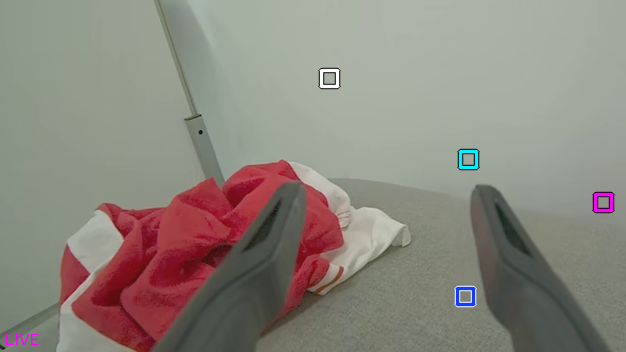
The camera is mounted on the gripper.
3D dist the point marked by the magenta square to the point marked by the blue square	41.0 cm.
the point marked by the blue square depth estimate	29.5 cm.
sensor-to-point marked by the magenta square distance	55.7 cm.
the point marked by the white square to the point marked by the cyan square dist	34.6 cm.
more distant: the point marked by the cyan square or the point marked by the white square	The point marked by the white square.
